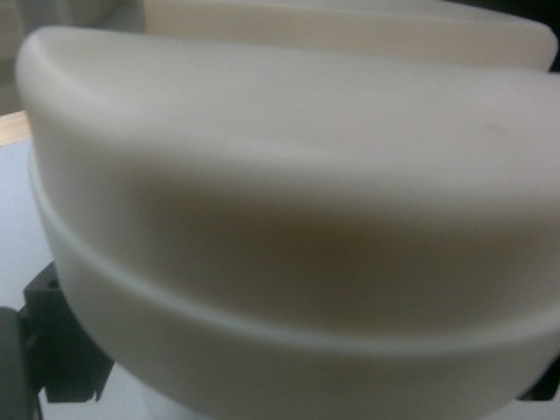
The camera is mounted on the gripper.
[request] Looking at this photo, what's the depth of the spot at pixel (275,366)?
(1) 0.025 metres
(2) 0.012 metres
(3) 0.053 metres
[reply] 3
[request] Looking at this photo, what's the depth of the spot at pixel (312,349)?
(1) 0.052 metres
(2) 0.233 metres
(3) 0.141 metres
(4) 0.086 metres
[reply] 1
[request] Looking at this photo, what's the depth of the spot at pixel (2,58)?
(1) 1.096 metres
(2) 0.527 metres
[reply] 1
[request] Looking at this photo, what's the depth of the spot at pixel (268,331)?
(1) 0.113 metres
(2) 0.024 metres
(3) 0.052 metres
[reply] 3
